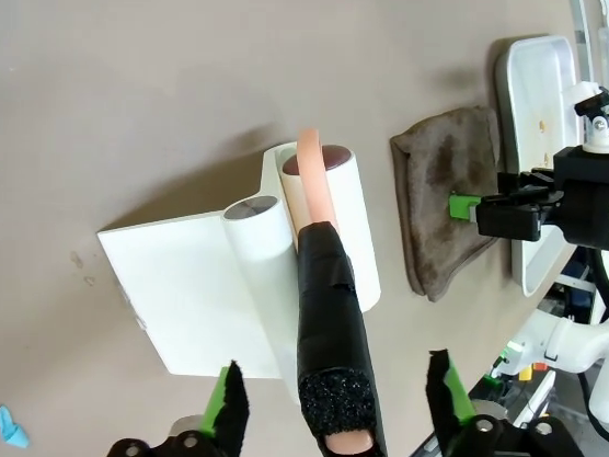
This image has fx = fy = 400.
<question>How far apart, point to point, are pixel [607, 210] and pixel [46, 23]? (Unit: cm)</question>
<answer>Roughly 41.4 centimeters.</answer>
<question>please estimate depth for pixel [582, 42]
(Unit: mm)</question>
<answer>I'd say 1160 millimeters.</answer>
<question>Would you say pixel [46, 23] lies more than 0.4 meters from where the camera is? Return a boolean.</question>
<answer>false</answer>
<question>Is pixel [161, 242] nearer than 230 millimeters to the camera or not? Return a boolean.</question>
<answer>true</answer>
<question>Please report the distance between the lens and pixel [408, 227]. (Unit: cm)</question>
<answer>35.2 centimeters.</answer>
